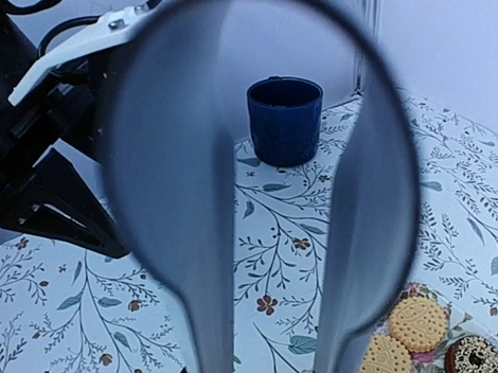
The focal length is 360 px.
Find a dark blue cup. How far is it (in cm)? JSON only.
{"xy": [283, 120], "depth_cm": 39.3}
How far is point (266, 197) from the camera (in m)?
0.398
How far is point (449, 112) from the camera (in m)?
0.542
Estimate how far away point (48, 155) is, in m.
0.151
